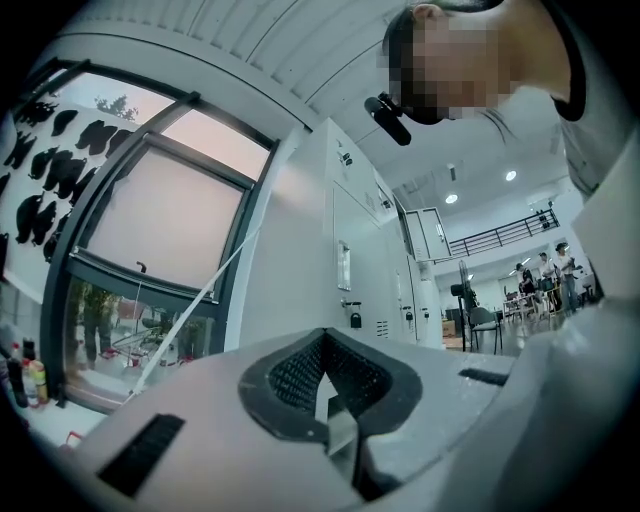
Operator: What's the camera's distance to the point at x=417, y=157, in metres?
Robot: 1.500 metres
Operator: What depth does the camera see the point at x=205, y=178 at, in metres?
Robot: 0.812 metres
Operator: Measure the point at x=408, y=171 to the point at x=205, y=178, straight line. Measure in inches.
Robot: 81.4 inches
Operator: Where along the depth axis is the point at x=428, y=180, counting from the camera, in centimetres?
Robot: 427.8 centimetres
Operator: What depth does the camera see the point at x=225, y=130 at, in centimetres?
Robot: 101.1 centimetres
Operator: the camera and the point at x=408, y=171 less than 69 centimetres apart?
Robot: no
